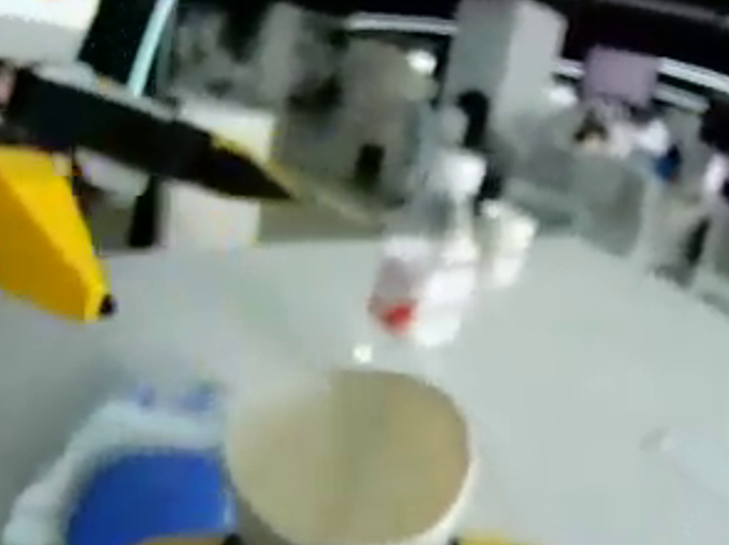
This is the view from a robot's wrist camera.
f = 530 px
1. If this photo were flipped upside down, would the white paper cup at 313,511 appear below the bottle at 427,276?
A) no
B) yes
A) no
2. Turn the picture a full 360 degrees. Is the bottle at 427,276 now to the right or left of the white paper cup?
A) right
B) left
A) right
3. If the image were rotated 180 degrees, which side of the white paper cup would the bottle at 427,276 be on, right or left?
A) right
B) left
B) left
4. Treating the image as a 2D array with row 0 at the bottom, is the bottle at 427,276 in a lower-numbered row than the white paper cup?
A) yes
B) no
B) no
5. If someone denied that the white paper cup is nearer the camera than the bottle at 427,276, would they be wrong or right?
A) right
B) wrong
B) wrong
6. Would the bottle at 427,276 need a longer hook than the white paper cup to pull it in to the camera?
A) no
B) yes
B) yes
